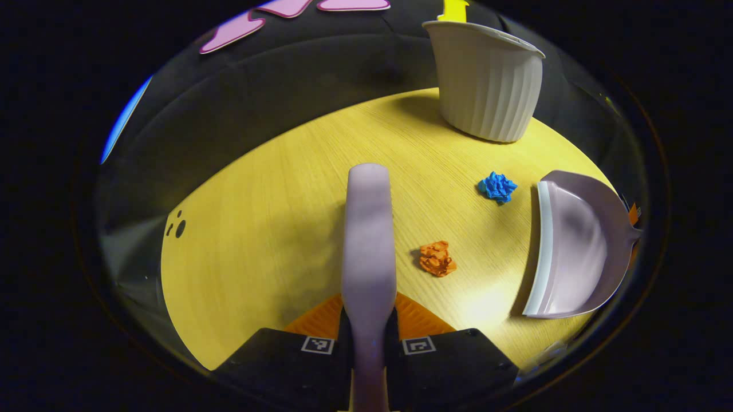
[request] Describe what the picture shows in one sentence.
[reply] A gripper holds a pale, long-handled tool over a yellowish wooden table with two crumpled wads, a dustpan and a ribbed white bin.
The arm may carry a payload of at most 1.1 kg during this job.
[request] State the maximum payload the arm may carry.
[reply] The maximum payload is 1.1 kg.
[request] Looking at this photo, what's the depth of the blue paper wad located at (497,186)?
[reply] Approx. 179 mm
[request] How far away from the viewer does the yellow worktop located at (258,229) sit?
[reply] Approx. 214 mm
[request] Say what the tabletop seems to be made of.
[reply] Wood or wood laminate
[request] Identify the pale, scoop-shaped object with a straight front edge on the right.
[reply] It is a dustpan.
